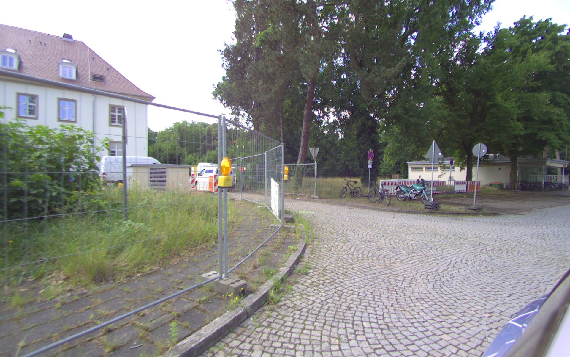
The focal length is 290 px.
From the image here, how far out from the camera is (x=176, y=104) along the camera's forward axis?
9.46 ft

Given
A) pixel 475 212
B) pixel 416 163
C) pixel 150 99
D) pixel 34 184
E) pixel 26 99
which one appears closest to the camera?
pixel 150 99

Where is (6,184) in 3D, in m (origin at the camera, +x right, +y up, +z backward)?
(-4.63, -0.16, -4.97)

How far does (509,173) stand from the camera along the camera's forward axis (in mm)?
37564

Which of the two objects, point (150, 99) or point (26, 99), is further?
point (26, 99)

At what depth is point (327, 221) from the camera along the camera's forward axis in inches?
338

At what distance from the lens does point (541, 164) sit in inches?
1535

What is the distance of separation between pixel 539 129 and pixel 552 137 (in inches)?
49.8

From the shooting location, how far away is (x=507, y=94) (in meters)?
23.3

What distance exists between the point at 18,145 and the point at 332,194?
1432 centimetres

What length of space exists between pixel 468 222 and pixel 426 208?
304 centimetres

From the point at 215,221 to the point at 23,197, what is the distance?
3745 mm

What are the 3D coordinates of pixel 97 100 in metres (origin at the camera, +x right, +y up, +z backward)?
(-18.91, 7.41, -30.31)

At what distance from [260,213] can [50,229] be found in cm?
520

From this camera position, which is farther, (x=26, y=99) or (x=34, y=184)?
(x=26, y=99)

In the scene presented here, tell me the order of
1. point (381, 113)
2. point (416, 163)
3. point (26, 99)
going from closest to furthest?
1. point (381, 113)
2. point (26, 99)
3. point (416, 163)

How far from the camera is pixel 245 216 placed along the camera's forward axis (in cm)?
864

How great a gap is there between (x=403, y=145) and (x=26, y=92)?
54246 mm

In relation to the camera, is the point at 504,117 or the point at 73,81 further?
the point at 504,117

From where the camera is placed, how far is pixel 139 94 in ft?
8.35

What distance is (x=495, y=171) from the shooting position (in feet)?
127

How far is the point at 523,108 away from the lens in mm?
24687

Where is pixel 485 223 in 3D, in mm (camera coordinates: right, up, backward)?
(6808, -1543, -9797)
